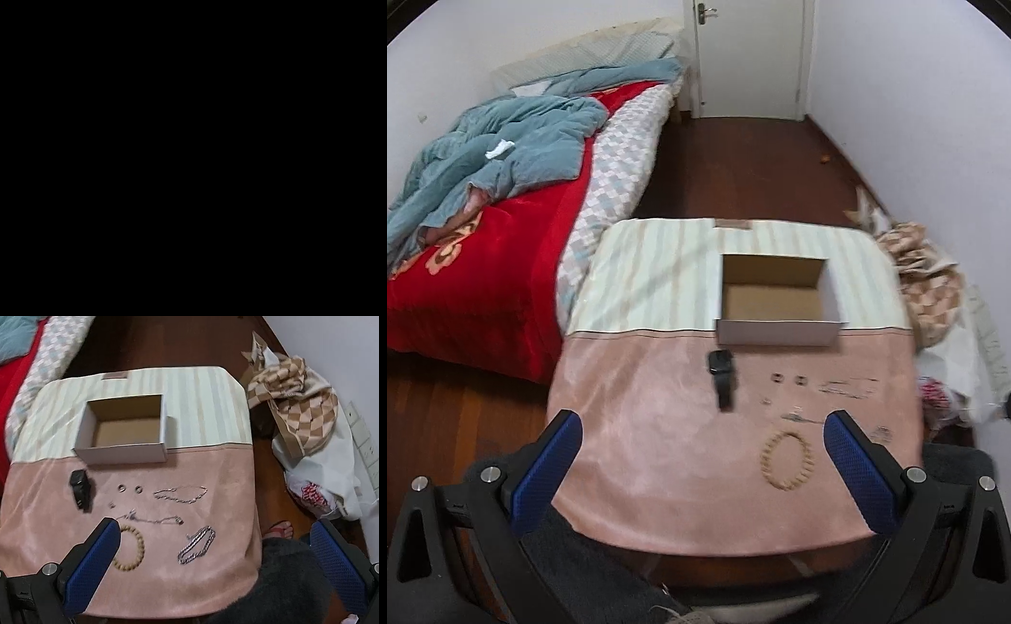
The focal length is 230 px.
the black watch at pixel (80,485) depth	0.394 meters.
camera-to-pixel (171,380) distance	0.558 meters.
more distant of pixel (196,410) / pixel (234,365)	Pixel (234,365).
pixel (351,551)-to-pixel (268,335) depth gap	1.280 meters.
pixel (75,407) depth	0.525 meters.
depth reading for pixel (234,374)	1.205 meters.
